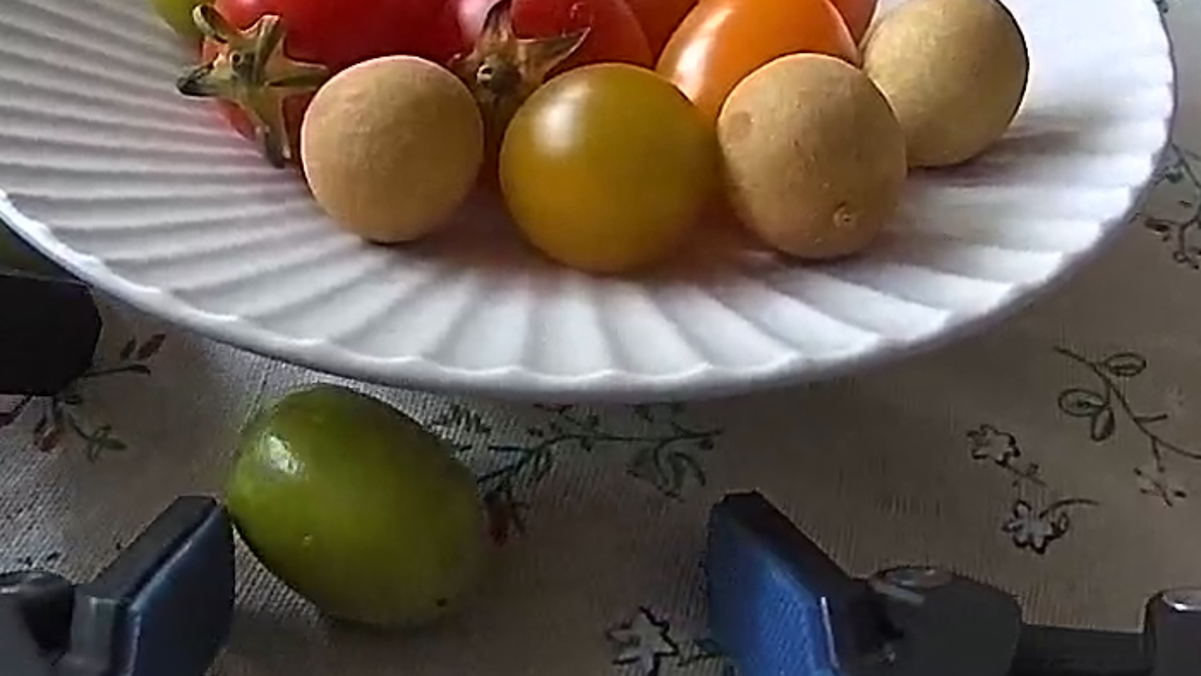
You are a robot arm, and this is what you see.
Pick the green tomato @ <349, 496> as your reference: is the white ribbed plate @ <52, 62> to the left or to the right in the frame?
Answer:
Left
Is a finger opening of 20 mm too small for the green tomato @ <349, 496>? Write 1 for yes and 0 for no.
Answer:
1
